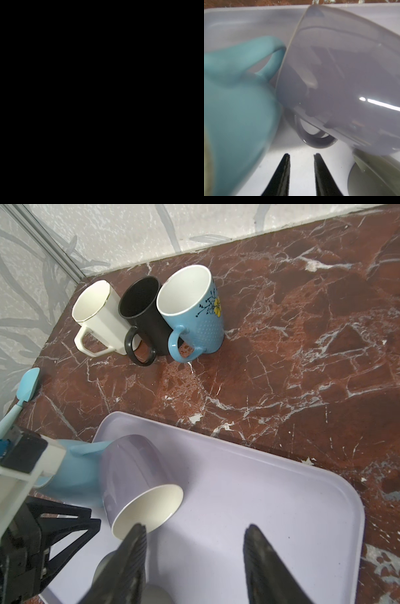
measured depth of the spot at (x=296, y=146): 13.9 cm
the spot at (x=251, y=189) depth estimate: 13.4 cm
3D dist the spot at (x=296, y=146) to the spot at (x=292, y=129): 2.2 cm
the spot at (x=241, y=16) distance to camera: 12.2 cm
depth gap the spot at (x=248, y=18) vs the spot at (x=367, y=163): 2.6 cm
